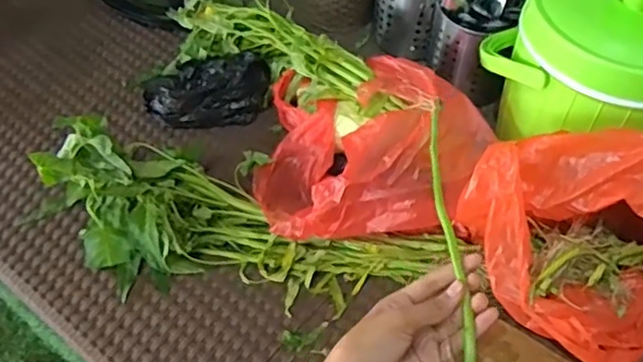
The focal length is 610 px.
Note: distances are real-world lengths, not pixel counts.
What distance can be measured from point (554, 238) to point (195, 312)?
1.270 ft

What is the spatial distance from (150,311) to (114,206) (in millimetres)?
121

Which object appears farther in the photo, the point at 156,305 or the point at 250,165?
the point at 250,165

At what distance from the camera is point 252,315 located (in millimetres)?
675

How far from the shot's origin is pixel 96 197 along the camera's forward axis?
69.9cm

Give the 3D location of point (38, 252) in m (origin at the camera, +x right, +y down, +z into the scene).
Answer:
(-0.321, 0.082, 0.729)

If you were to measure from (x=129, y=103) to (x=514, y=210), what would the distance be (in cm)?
55.0

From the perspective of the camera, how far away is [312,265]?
27.44 inches

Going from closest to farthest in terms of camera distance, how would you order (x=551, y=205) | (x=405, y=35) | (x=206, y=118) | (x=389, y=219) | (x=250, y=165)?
(x=551, y=205) → (x=389, y=219) → (x=250, y=165) → (x=206, y=118) → (x=405, y=35)

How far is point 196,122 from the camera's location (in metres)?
0.833

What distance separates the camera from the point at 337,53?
0.784 m

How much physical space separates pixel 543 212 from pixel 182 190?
40.4cm

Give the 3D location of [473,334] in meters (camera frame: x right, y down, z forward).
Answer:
(0.106, 0.107, 0.418)

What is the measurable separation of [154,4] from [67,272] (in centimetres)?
49.2

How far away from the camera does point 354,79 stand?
763mm

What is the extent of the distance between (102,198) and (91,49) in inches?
16.02

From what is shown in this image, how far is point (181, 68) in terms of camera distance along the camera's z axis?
0.888 m

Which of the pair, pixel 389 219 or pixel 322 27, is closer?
pixel 389 219

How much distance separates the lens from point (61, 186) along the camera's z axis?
0.770 metres

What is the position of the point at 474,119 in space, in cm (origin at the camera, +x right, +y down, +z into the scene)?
(17.4, -7.0, 68.8)

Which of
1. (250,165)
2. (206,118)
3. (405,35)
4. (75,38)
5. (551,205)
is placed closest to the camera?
(551,205)

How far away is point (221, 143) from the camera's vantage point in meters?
0.851

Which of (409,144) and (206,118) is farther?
(206,118)
